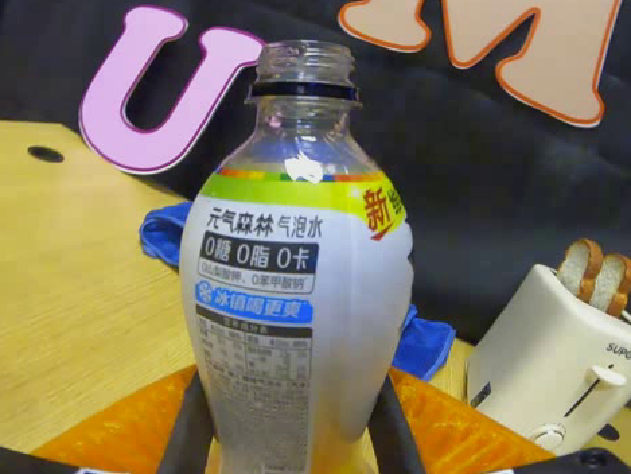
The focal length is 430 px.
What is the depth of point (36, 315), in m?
0.285
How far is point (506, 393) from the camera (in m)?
0.299
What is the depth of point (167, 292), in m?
0.411
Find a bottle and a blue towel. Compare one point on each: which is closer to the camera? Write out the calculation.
Bottle: pixel (293, 253), depth ≈ 8.8 cm
Blue towel: pixel (425, 338), depth ≈ 46.4 cm
Compare the depths: 8.8 < 46.4
Closer to the camera: bottle
